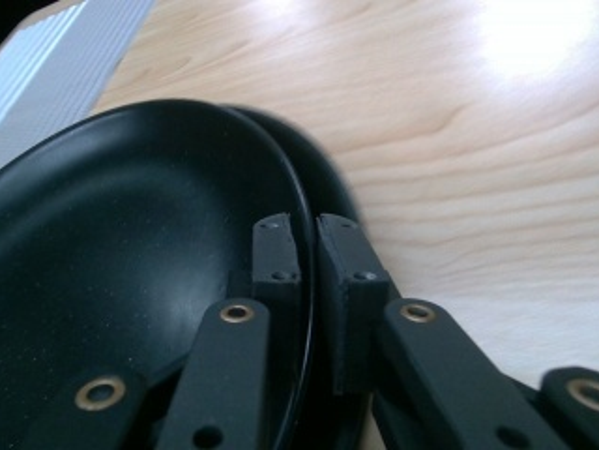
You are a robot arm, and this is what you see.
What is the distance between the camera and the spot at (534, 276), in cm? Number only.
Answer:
13.0
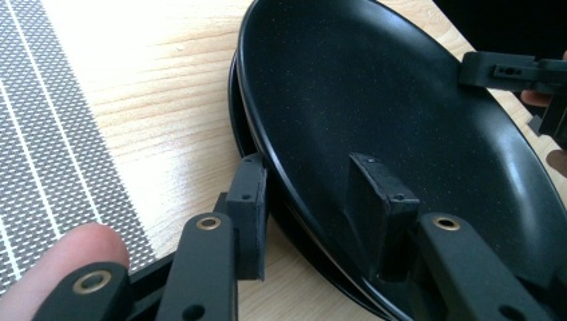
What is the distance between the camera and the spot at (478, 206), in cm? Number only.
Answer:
18.1
